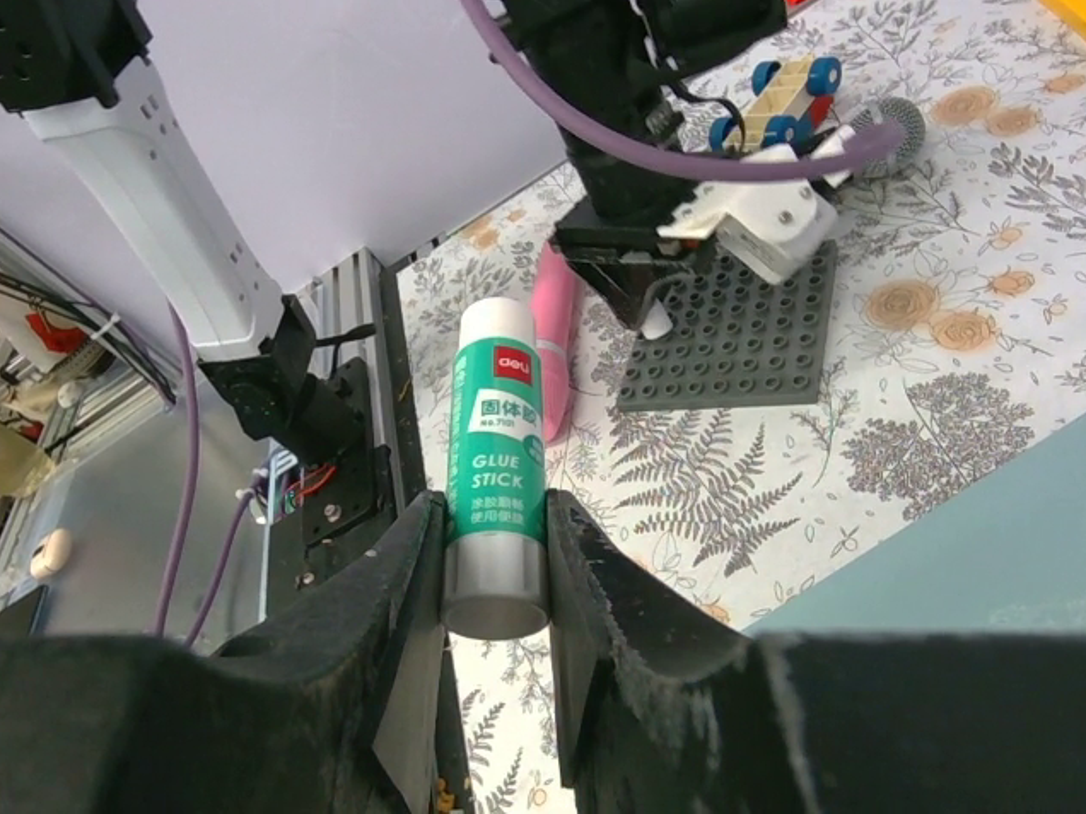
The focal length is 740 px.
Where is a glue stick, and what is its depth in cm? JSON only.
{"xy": [496, 567], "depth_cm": 12.4}
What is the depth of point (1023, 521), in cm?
33.3
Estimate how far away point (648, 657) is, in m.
0.07
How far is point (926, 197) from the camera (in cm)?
47.5
